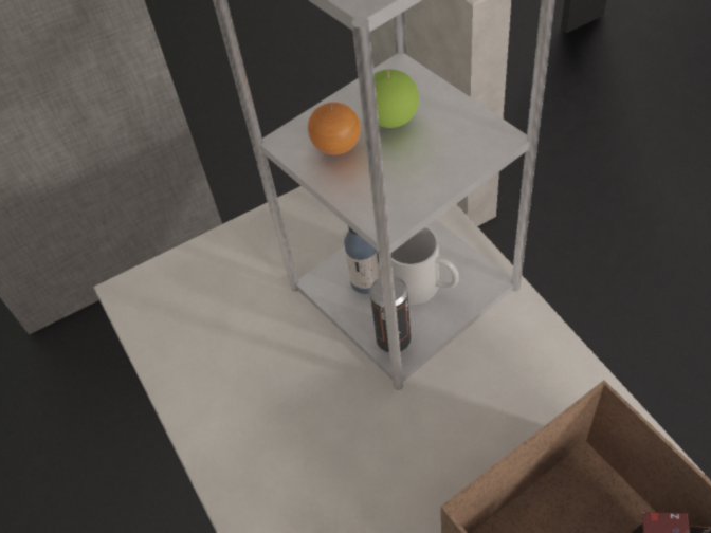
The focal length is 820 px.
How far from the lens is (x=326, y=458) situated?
1.159 m

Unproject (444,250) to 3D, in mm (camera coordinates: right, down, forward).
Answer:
(147, -27, 1341)

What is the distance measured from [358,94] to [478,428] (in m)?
0.499

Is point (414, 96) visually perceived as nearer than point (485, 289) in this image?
Yes

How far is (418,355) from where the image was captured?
1.227 meters

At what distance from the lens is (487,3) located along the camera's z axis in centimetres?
162.9

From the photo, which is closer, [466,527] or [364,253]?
[466,527]

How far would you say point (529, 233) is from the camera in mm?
2166

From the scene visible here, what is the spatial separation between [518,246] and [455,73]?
72.9 centimetres

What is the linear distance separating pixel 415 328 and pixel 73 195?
99.6cm

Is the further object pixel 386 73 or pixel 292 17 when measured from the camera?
pixel 292 17

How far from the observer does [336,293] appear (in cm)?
130.9

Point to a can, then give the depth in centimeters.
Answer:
(401, 314), 115.4 centimeters

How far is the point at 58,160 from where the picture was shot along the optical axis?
1.802m

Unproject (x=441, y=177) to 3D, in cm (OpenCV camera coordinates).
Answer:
(10.7, -11.1, 101.1)

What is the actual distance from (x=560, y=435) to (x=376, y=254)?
0.391m

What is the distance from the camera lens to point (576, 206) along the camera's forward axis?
220.6 cm

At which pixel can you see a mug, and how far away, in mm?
[424,272], 1222 mm

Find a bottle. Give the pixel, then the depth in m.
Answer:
[361, 262], 1.238 m

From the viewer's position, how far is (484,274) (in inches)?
51.37
